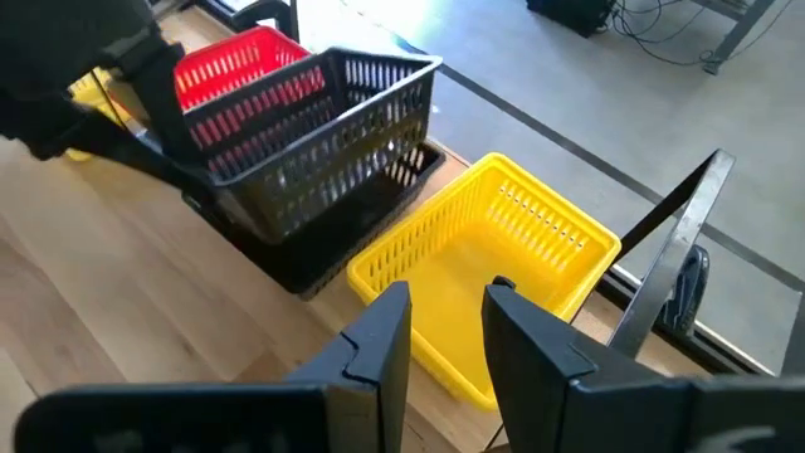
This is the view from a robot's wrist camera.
How far should the end effector advance along its axis to be level with the shelved yellow basket near 491,269? Reply in plain English. 7.9 inches forward.
The gripper needs to line up with the shelved yellow basket near 491,269; what side-to-side move does that take? Reply in plain English. Close to 2.1 inches right.
